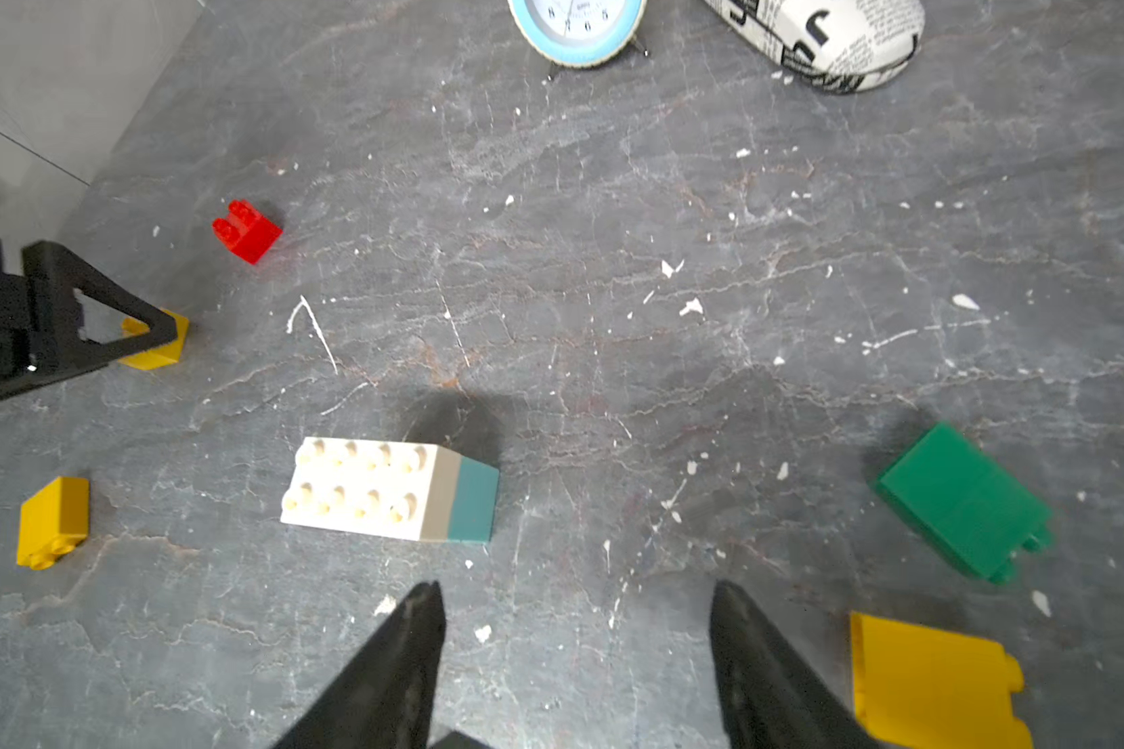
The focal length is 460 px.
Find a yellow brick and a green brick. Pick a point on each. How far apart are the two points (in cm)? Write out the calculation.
Yellow brick: at (52, 513), depth ≈ 27.8 cm
Green brick: at (946, 487), depth ≈ 15.8 cm
Difference in the image plane ≈ 45.3 cm
Depth difference = 27.8 - 15.8 = 12.0 cm
Straight-line distance = sqrt(difference in the image plane^2 + depth difference^2) = sqrt(45.3^2 + 12.0^2) = 46.9 cm
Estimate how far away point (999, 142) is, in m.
0.210
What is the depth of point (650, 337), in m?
0.225
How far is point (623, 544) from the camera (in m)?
0.195
